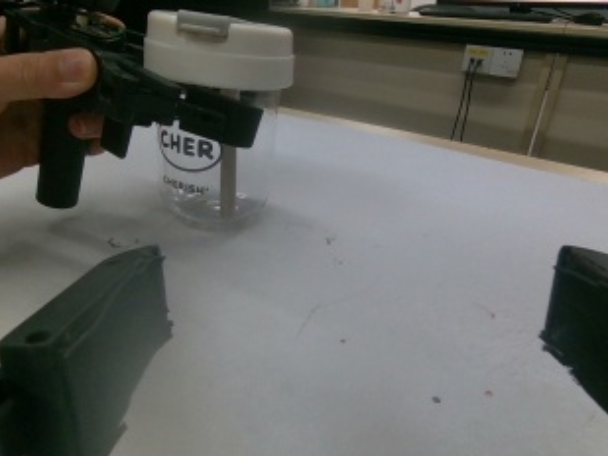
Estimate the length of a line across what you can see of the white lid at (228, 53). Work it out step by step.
Real span: about 7.6 cm
Endpoints: (146, 41), (292, 63)
Apparent span = sqrt((292 - 146)^2 + (63 - 41)^2) = 148 px
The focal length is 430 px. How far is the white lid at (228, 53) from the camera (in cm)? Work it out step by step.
Depth = focal length * real span / apparent span = 430 * 7.6 / 148 = 22.1 cm
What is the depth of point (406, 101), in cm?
152.0
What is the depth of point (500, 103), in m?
1.382
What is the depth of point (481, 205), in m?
0.315
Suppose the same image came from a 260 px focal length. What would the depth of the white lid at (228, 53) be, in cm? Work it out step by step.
Depth = focal length * real span / apparent span = 260 * 7.6 / 148 = 13.4 cm
